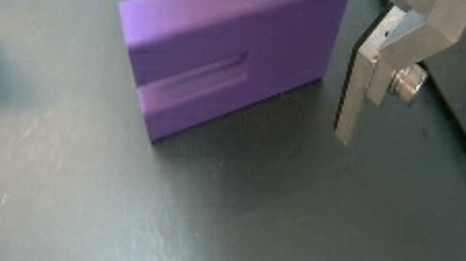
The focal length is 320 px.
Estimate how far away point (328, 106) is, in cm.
18.1
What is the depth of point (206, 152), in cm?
16.1
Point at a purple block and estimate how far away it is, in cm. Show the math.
Pixel: (206, 50)
Edge pixels: (132, 72), (339, 20)
Apparent size = sqrt((339 - 132)**2 + (72 - 20)**2) = 213 px
Physical size ~ 9.7 cm
Distance = focal length * physical size / apparent size = 320 * 9.7 / 213 = 14.6 cm
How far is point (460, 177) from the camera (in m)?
0.17
